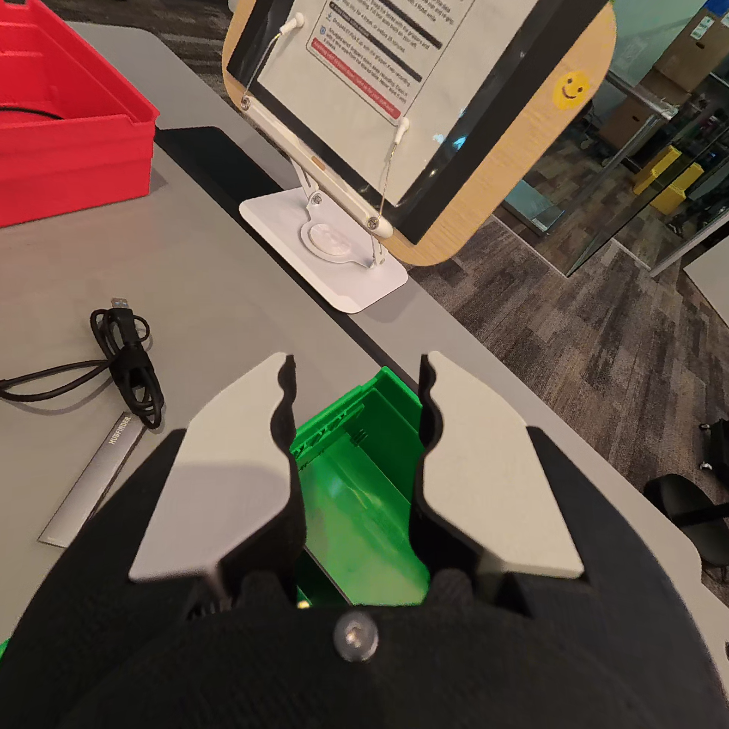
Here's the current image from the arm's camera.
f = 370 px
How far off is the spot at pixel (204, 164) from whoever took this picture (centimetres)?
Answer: 54.0 cm
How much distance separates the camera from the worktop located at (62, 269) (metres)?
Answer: 0.365 m
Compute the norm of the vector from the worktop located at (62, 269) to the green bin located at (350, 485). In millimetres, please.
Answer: 352 mm
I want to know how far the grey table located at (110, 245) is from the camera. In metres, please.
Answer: 0.402 m
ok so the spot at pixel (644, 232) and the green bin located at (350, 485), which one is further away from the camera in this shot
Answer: the spot at pixel (644, 232)
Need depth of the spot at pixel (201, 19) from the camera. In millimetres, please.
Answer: 2575 mm
